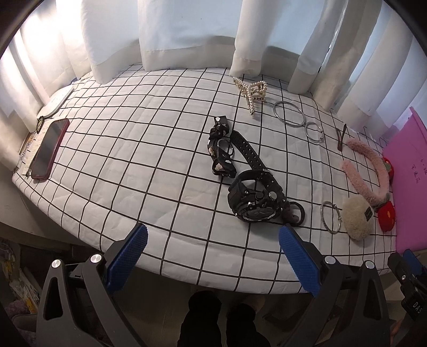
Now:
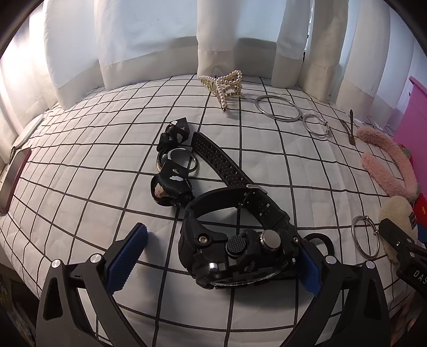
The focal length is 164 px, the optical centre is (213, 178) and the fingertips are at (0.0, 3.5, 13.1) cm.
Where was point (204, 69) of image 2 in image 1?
[236, 71]
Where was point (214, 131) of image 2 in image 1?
[243, 129]
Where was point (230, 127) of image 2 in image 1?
[254, 127]
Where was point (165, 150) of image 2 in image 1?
[215, 140]
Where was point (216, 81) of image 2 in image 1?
[247, 88]
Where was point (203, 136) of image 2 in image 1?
[239, 134]
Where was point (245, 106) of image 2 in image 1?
[266, 109]
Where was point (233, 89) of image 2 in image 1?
[258, 94]
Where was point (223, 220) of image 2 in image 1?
[247, 186]
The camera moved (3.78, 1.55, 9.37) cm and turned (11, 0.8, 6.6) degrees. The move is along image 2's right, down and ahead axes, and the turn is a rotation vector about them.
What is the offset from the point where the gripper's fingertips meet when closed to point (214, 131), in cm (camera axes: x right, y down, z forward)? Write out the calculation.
In image 1: (243, 129)
Lens distortion: too large to triangulate
Depth ≈ 17.4 cm
Right of the camera = (x - centre x) * depth / focal length = (214 - 213) * 17.4 / 164 = 0.1 cm
Down from the camera = (y - centre y) * depth / focal length = (131 - 178) * 17.4 / 164 = -5.0 cm
Offset = (right, down, depth) - fingertips = (0.1, -5.0, 17.4) - (0.0, 3.5, 13.1) = (0.1, -8.5, 4.3) cm
Between the fingers? no
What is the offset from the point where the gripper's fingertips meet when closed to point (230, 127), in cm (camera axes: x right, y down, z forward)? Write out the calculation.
In image 1: (254, 127)
Lens distortion: too large to triangulate
Depth ≈ 17.8 cm
Right of the camera ≈ 1.9 cm
Down from the camera ≈ -5.7 cm
Offset = (right, down, depth) - fingertips = (1.9, -5.7, 17.8) - (0.0, 3.5, 13.1) = (1.9, -9.2, 4.7) cm
Between the fingers? no
